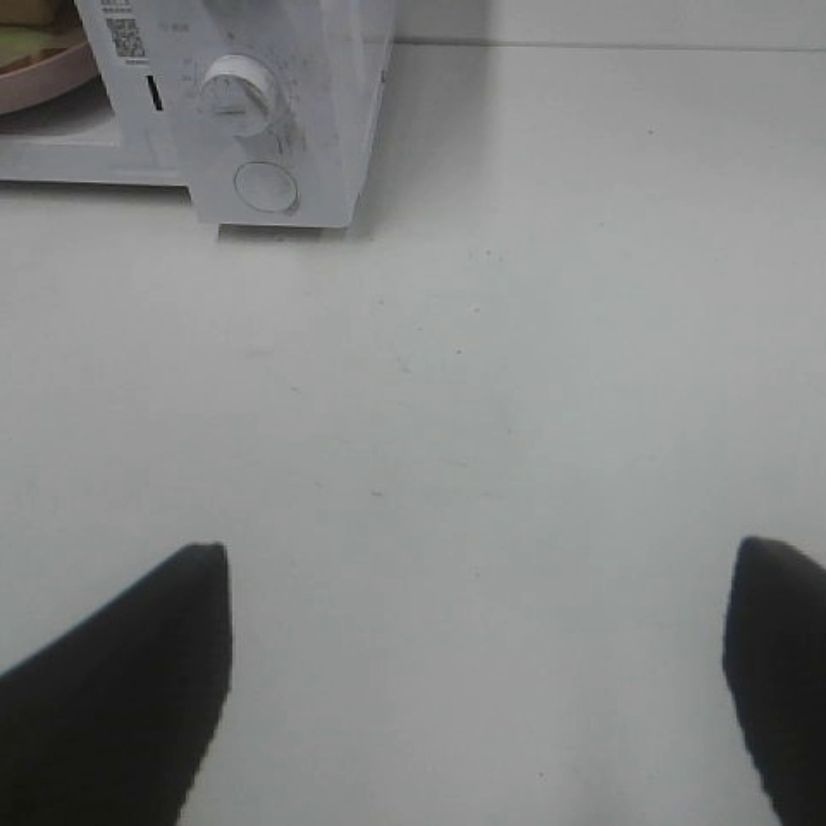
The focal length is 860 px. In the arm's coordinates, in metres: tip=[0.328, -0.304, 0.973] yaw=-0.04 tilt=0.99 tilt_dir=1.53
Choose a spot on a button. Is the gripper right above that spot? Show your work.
Button: pixel (265, 188)
Where the gripper would land: below the image
Error right in the image ≈ -0.115 m
Error up in the image ≈ 0.337 m
Image right, in the arm's axes = (cos(yaw), sin(yaw)) = (cos(-0.04), sin(-0.04)) = (0.999, -0.040)
Image up, in the arm's axes = (-sin(yaw), cos(yaw)) = (0.040, 0.999)
Move = error right × image right + error up × image up = -0.115 × (0.999, -0.040) + 0.337 × (0.040, 0.999) = (-0.101, 0.341) m
Goal = tip + move = (0.328, -0.304) + (-0.101, 0.341) = (0.227, 0.037) m
Length of the move = √((-0.101)² + 0.341²) = 0.356 m
Lined up (within 0.02 m)? 0.356 ≥ 0.02, so no
